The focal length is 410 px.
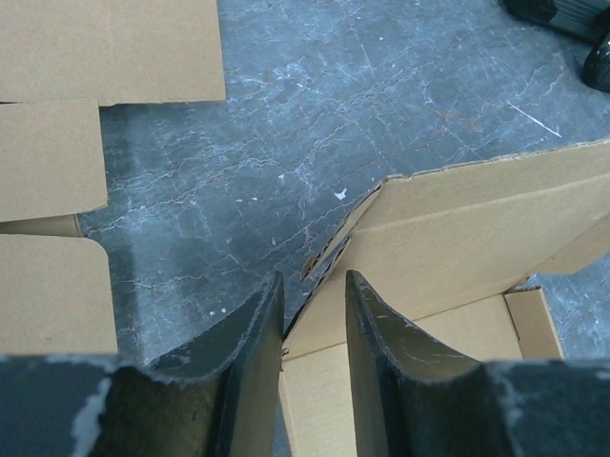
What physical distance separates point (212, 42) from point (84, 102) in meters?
0.079

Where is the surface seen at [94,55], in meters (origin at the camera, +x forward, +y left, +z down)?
(0.219, 0.110, -0.091)

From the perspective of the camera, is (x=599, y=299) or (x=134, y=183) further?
(x=599, y=299)

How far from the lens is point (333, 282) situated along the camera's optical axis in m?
0.175

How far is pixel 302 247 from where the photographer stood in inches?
11.23

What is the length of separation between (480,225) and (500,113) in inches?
9.71

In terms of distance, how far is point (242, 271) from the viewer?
269mm

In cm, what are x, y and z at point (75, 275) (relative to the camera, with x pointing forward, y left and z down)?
(19.6, 10.8, 2.2)

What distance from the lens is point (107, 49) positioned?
222 millimetres

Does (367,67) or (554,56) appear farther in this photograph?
(554,56)

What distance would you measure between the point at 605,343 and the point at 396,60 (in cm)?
30.8

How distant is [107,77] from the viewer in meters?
0.221

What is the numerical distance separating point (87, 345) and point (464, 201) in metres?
0.179

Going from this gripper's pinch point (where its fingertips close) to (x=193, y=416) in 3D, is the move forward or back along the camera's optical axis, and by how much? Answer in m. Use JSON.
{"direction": "back", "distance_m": 0.100}

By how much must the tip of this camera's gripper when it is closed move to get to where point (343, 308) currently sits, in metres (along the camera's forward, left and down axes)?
(0.062, -0.017, 0.022)

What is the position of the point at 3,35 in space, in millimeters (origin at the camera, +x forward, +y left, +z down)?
(201, 144, -93)

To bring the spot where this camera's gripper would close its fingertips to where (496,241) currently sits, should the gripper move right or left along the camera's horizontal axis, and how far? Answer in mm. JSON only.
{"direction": "right", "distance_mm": 95}

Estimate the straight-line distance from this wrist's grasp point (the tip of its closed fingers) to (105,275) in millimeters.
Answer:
109

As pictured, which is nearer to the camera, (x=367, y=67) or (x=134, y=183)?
(x=134, y=183)

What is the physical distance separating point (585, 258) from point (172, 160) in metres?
0.296

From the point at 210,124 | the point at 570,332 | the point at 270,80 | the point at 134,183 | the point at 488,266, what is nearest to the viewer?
the point at 488,266

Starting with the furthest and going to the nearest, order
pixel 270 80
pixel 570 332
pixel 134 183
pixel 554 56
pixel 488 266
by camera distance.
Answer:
pixel 554 56
pixel 570 332
pixel 270 80
pixel 134 183
pixel 488 266

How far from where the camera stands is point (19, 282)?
19.2cm

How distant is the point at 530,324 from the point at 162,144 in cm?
30.0

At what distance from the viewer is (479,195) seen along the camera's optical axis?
0.520ft

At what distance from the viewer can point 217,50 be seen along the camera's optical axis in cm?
23.7

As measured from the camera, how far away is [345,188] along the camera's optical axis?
0.307 metres
